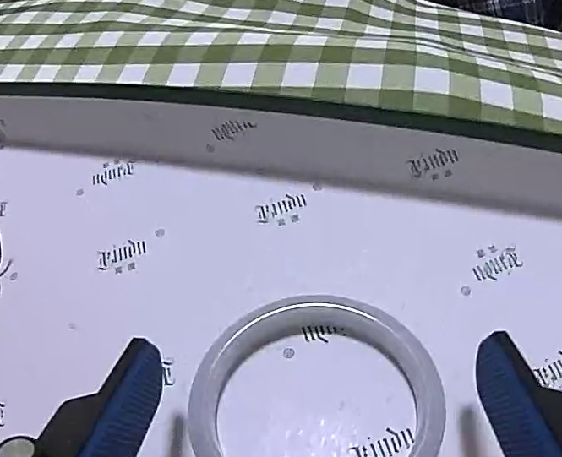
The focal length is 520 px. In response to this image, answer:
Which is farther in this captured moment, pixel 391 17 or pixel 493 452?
pixel 391 17

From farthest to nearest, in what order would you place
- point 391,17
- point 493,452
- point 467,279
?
point 391,17 > point 467,279 > point 493,452

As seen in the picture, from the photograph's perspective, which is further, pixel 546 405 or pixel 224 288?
pixel 224 288

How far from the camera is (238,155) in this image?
7.46 inches

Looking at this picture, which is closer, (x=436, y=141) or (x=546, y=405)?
(x=546, y=405)

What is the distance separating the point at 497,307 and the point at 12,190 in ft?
0.632

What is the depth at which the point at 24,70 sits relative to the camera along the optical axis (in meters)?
0.258

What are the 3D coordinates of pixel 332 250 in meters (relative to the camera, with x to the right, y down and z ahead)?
(0.017, 0.007, 0.169)

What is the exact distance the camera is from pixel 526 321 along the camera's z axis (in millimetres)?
147

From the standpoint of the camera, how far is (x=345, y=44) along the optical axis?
227 millimetres

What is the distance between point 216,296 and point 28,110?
0.394 ft

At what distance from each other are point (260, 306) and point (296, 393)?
0.031 meters

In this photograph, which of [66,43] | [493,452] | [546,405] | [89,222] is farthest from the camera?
[66,43]

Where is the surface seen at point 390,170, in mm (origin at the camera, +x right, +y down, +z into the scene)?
(38, -20, 177)

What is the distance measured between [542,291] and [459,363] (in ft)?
0.130

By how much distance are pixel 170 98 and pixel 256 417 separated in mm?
113

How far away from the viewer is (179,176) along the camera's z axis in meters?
0.195

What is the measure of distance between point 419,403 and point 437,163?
8.1 cm

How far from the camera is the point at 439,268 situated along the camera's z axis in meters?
0.162

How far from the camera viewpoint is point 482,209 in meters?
0.174

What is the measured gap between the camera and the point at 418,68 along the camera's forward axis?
0.208 m

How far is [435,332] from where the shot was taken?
14.8cm

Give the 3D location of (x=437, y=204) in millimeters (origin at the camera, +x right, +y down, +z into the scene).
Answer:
(55, -9, 178)
